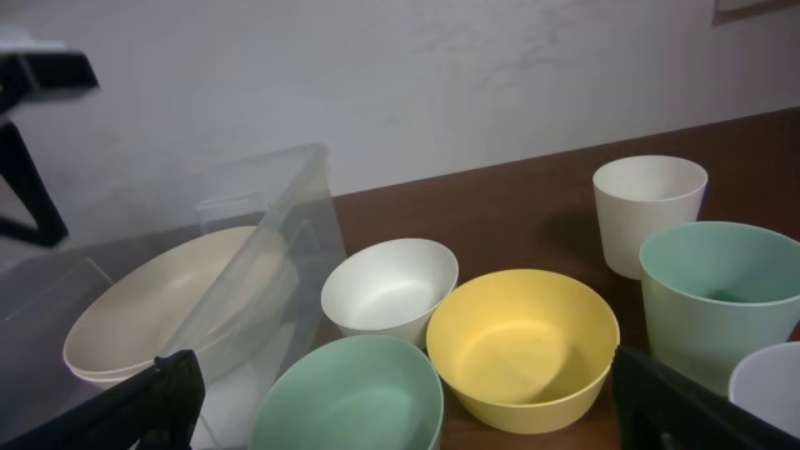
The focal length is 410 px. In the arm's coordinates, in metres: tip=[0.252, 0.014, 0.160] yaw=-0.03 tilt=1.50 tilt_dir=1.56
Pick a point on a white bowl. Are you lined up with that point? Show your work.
White bowl: pixel (388, 288)
Going straight down, the gripper lands: below the image
Error right in the image ≈ -0.051 m
Error up in the image ≈ 0.256 m
Image right, in the arm's axes = (cos(yaw), sin(yaw)) = (cos(-0.03), sin(-0.03)) = (1.000, -0.030)
Image up, in the arm's axes = (-sin(yaw), cos(yaw)) = (0.030, 1.000)
Move = error right × image right + error up × image up = -0.051 × (1.000, -0.030) + 0.256 × (0.030, 1.000) = (-0.043, 0.258) m
Goal = tip + move = (0.252, 0.014) + (-0.043, 0.258) = (0.209, 0.272) m
Length of the move = √((-0.043)² + 0.258²) = 0.262 m
Lined up (within 0.02 m)? 0.262 ≥ 0.02, so no
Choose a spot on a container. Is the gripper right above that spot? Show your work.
Container: pixel (263, 191)
Going straight down, the gripper lands: below the image
Error right in the image ≈ -0.167 m
Error up in the image ≈ 0.336 m
Image right, in the arm's axes = (cos(yaw), sin(yaw)) = (cos(-0.03), sin(-0.03)) = (1.000, -0.030)
Image up, in the arm's axes = (-sin(yaw), cos(yaw)) = (0.030, 1.000)
Move = error right × image right + error up × image up = -0.167 × (1.000, -0.030) + 0.336 × (0.030, 1.000) = (-0.157, 0.341) m
Goal = tip + move = (0.252, 0.014) + (-0.157, 0.341) = (0.095, 0.355) m
Length of the move = √((-0.157)² + 0.341²) = 0.375 m
Lined up (within 0.02 m)? 0.375 ≥ 0.02, so no
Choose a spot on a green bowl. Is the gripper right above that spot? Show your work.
Green bowl: pixel (354, 400)
Going straight down, the gripper lands: below the image
Error right in the image ≈ -0.074 m
Error up in the image ≈ 0.131 m
Image right, in the arm's axes = (cos(yaw), sin(yaw)) = (cos(-0.03), sin(-0.03)) = (1.000, -0.030)
Image up, in the arm's axes = (-sin(yaw), cos(yaw)) = (0.030, 1.000)
Move = error right × image right + error up × image up = -0.074 × (1.000, -0.030) + 0.131 × (0.030, 1.000) = (-0.070, 0.133) m
Goal = tip + move = (0.252, 0.014) + (-0.070, 0.133) = (0.182, 0.147) m
Length of the move = √((-0.070)² + 0.133²) = 0.150 m
Lined up (within 0.02 m)? 0.150 ≥ 0.02, so no
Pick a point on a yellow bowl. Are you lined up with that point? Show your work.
Yellow bowl: pixel (523, 329)
Going straight down, the gripper lands: below the image
Error right in the image ≈ 0.060 m
Error up in the image ≈ 0.172 m
Image right, in the arm's axes = (cos(yaw), sin(yaw)) = (cos(-0.03), sin(-0.03)) = (1.000, -0.030)
Image up, in the arm's axes = (-sin(yaw), cos(yaw)) = (0.030, 1.000)
Move = error right × image right + error up × image up = 0.060 × (1.000, -0.030) + 0.172 × (0.030, 1.000) = (0.065, 0.170) m
Goal = tip + move = (0.252, 0.014) + (0.065, 0.170) = (0.317, 0.184) m
Length of the move = √(0.065² + 0.170²) = 0.182 m
Lined up (within 0.02 m)? 0.182 ≥ 0.02, so no
